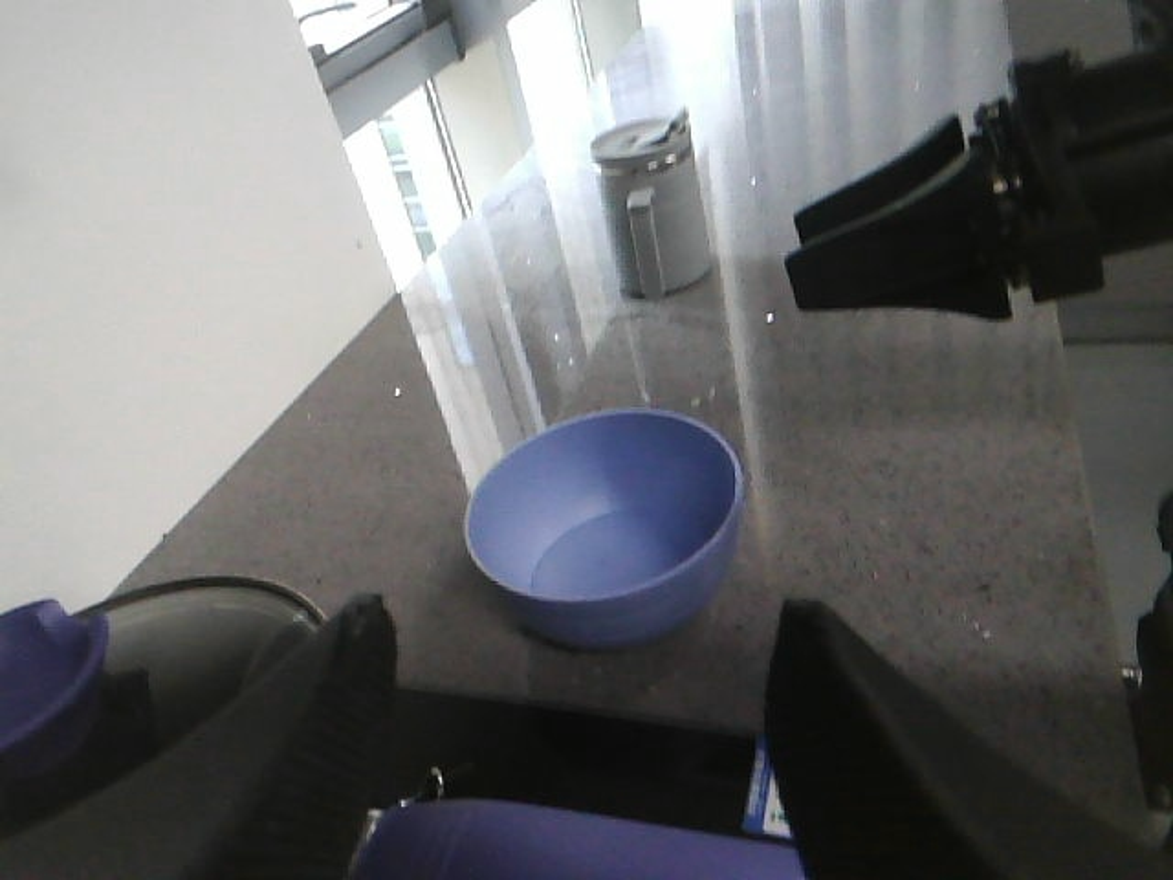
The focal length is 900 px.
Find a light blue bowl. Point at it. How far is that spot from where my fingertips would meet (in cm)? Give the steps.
Where the fingertips would meet: pixel (584, 660), depth: about 11.6 cm
Light blue bowl: pixel (605, 523), depth: about 52.8 cm
Ahead = object depth - fingertip depth = 52.8 - 11.6 = 41.2 cm
Right of the fingertips: about 1.1 cm
Down from the fingertips: about 3.7 cm
Distance = sqrt(ahead^2 + right^2 + down^2) = sqrt(41.2^2 + 1.1^2 + 3.7^2) = 41.4 cm
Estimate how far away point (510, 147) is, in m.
1.725
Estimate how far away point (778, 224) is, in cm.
84.0
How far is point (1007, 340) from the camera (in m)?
0.620
